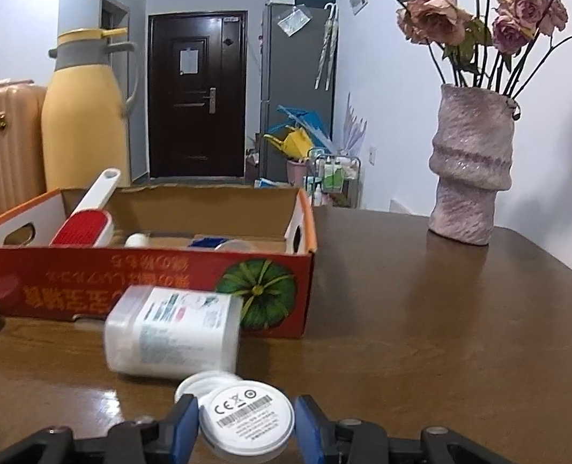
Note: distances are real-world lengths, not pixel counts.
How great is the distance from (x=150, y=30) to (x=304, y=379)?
506.1 centimetres

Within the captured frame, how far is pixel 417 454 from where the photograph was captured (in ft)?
0.273

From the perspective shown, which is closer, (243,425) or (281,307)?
(243,425)

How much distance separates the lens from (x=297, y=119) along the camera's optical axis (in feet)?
8.644

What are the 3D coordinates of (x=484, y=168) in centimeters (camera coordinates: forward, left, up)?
(53.6, -29.3, 10.5)

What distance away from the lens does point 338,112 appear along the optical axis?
2.798 meters

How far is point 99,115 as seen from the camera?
54.0 cm

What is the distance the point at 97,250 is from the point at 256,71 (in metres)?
4.655

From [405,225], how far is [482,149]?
0.185 metres

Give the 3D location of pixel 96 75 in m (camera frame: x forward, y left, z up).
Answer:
(0.531, 0.278, 0.255)

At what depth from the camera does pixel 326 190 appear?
6.851 ft

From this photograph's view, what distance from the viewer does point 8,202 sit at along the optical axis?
1.771 feet

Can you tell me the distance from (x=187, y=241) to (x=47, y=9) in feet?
9.405

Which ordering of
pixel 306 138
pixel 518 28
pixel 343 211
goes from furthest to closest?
pixel 306 138
pixel 343 211
pixel 518 28

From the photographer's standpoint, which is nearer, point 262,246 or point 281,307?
point 281,307

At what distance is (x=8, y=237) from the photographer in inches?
14.95

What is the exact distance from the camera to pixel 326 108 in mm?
3055

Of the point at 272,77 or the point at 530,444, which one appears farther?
the point at 272,77

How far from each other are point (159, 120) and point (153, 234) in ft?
14.858

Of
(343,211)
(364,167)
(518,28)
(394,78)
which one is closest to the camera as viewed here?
(518,28)

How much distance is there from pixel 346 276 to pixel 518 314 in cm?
19.7

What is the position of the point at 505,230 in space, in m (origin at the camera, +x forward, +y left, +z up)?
(0.712, -0.438, 0.022)

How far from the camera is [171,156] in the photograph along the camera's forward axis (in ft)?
15.562
